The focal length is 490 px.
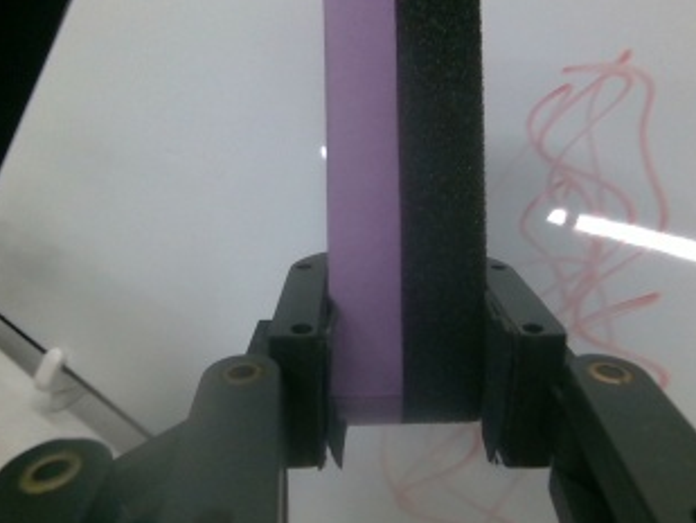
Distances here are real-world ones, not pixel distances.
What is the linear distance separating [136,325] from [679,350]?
0.225 metres

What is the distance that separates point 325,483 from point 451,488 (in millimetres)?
48

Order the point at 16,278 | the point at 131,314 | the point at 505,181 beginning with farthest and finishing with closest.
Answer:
the point at 16,278, the point at 131,314, the point at 505,181

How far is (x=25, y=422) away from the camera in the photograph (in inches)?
10.28

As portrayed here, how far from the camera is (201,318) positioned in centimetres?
22.4

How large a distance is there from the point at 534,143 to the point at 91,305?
227mm

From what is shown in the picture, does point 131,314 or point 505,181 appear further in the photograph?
point 131,314

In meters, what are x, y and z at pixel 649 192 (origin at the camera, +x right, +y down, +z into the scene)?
(0.099, -0.023, 0.158)

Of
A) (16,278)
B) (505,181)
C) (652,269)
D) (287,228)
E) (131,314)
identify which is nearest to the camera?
(652,269)

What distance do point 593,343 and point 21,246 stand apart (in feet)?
1.012

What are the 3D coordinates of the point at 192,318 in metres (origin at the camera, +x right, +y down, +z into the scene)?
(-0.071, 0.026, 0.226)

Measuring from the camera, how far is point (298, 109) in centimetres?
22.4

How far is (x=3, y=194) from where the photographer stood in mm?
311

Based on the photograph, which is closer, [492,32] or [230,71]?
[492,32]

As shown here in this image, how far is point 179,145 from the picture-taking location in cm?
25.1

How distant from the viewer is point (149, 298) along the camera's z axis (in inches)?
9.43

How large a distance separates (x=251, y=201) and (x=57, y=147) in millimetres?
154

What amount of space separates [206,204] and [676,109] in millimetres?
194

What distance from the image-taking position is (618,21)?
6.78 inches

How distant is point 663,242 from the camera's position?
6.07 inches

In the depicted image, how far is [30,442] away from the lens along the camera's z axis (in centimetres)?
25.1

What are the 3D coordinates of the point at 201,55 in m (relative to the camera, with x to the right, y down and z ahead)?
(-0.076, -0.108, 0.257)

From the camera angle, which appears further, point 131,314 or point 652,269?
point 131,314
